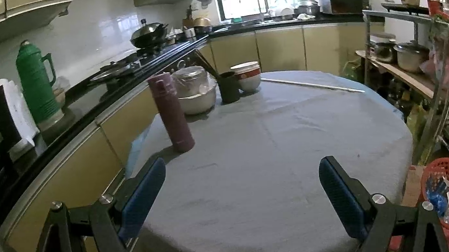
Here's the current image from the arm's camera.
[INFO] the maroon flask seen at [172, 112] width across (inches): 2.4
